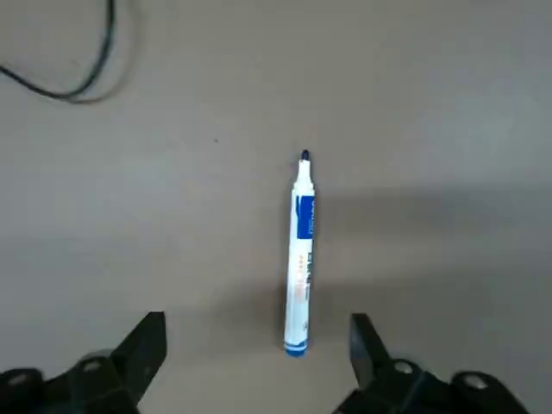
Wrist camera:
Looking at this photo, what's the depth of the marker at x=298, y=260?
0.220 meters

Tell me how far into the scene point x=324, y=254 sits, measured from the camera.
0.228 meters

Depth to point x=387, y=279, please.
0.226 meters

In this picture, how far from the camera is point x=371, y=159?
0.223 meters

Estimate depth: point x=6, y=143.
0.238 meters

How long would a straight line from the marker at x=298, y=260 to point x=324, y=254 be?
0.020 meters

